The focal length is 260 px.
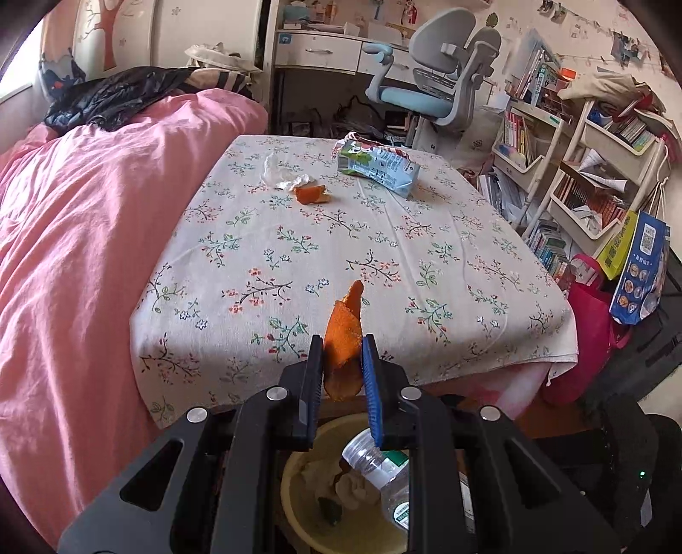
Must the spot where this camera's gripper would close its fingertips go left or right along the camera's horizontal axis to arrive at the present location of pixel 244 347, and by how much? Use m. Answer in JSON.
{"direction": "left", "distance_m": 0.069}

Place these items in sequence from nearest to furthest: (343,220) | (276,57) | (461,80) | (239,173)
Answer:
(343,220) < (239,173) < (461,80) < (276,57)

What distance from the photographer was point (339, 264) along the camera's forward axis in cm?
25.5

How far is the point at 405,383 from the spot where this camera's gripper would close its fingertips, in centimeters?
5.0

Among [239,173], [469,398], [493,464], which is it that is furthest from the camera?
[469,398]

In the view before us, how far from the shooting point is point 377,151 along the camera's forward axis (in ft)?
1.199

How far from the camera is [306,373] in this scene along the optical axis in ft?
0.300

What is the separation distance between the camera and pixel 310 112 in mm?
1521

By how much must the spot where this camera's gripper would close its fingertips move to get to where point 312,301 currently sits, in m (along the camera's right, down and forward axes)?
(-0.022, -0.015, 0.086)

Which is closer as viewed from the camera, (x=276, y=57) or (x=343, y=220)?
(x=343, y=220)

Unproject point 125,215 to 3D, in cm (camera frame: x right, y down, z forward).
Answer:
(-22.7, -6.5, 20.4)

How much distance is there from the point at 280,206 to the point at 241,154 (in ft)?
0.644

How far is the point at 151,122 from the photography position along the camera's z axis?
411 millimetres

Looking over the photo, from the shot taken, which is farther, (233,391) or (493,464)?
(233,391)

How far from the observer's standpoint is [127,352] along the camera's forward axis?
15.8cm

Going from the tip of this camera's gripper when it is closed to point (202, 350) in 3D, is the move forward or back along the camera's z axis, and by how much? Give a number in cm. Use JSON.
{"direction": "forward", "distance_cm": 4.1}

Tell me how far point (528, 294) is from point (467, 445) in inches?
11.04

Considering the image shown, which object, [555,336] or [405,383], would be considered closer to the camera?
[405,383]

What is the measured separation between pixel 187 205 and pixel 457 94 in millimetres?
911

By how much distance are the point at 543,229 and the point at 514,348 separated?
2.690 ft

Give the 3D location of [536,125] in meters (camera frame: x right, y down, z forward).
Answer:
(0.902, -0.697, 0.798)

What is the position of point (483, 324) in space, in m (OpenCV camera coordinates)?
(0.138, 0.045, 0.223)

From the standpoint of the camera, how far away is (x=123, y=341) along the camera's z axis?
0.521 ft

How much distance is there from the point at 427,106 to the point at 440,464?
1016mm

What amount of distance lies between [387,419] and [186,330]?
6.56 inches

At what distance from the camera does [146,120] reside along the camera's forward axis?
0.426 meters

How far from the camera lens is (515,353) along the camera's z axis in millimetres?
261
